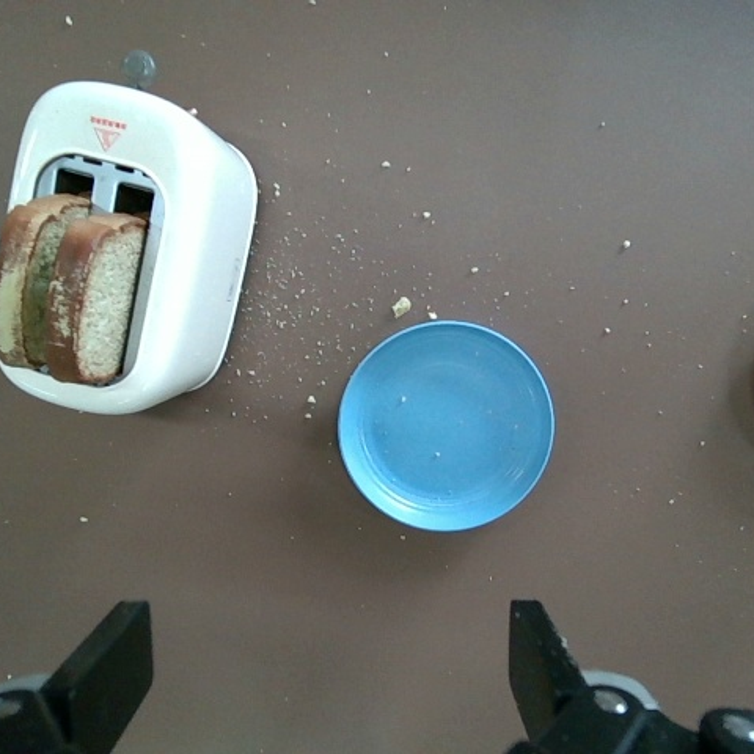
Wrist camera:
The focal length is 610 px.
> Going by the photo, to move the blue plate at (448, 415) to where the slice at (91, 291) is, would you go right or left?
left
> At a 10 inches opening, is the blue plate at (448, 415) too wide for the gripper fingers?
no
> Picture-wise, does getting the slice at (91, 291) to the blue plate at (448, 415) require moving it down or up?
down
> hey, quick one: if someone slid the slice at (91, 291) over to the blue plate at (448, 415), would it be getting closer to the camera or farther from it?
farther
